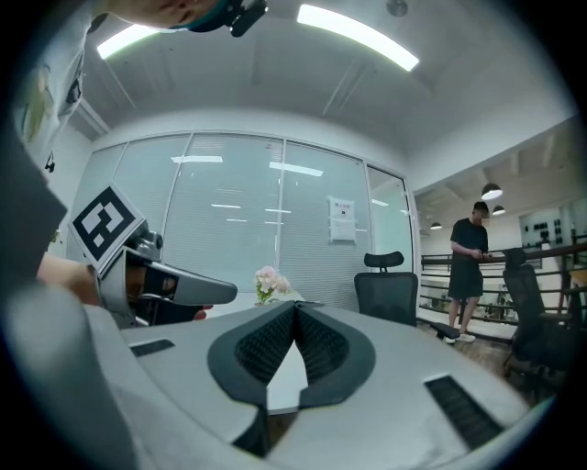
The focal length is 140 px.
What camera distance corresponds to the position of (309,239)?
1.36 meters

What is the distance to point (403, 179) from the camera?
76.07 inches

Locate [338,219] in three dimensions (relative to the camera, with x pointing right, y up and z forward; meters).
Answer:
(0.497, 0.140, 1.456)

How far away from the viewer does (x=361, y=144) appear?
1.74 metres

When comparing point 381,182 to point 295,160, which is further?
point 381,182

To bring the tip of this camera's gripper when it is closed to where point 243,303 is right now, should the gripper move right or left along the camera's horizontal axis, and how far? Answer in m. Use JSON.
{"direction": "left", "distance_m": 0.333}

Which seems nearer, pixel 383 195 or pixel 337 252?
pixel 337 252

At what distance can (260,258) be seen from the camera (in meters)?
1.22

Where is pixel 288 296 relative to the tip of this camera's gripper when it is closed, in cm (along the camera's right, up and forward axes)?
(-3.2, -47.7, 99.1)

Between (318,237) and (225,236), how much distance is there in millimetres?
896

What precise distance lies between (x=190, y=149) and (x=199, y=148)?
4.46 inches

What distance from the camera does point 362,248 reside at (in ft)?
4.90

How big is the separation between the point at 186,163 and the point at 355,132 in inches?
91.52

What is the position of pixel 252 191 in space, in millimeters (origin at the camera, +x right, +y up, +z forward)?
(-394, 403, 1289)

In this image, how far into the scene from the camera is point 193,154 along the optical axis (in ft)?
3.94

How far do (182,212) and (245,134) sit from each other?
108.9 centimetres

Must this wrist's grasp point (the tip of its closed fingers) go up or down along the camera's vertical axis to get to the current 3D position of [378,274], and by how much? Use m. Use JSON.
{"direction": "down", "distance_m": 0.300}

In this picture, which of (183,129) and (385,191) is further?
(385,191)

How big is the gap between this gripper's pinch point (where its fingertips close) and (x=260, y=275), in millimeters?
483

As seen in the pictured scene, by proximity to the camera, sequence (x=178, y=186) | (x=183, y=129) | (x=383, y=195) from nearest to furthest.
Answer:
(x=178, y=186), (x=183, y=129), (x=383, y=195)

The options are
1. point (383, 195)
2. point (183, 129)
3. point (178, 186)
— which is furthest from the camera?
point (383, 195)

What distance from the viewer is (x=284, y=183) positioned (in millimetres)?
1377

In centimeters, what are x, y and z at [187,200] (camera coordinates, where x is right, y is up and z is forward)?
(-102.1, 31.1, 113.3)

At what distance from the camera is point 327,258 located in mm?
1376

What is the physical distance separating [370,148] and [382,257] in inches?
66.28

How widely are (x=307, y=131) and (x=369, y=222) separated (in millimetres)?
1397

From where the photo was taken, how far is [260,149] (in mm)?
1373
